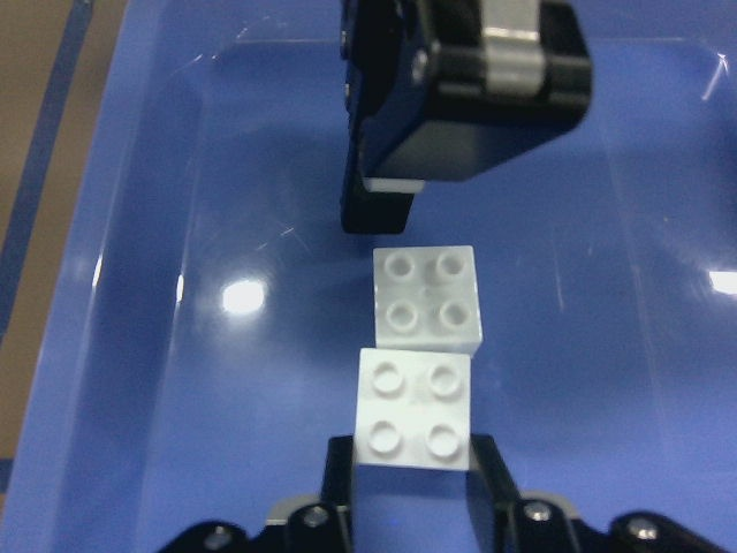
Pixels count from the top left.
<question>In terms of distance from the camera, does the spot at [515, 432] exceed the spot at [537, 201]? (Y/N)</question>
<answer>N</answer>
<question>Is it the spot at [32, 448] or the spot at [624, 22] that's closer to the camera?</question>
<answer>spot at [32, 448]</answer>
<question>Where along the depth axis is the spot at [80, 402], counting from the camera? (Unit: cm) Just the number.</question>
<answer>14.9</answer>
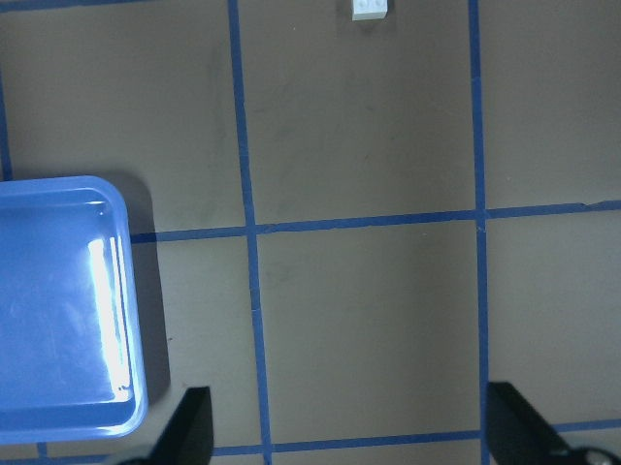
<question>Where along the depth axis is the spot at [235, 47], counting from the camera? (Unit: cm) Just the number.</question>
<answer>44.9</answer>
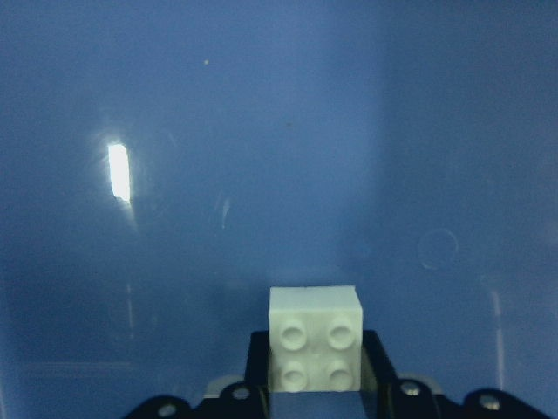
<question>Where along the depth axis is the spot at [421, 394], counting from the camera? (Unit: cm) Just the number.</question>
<answer>11.0</answer>
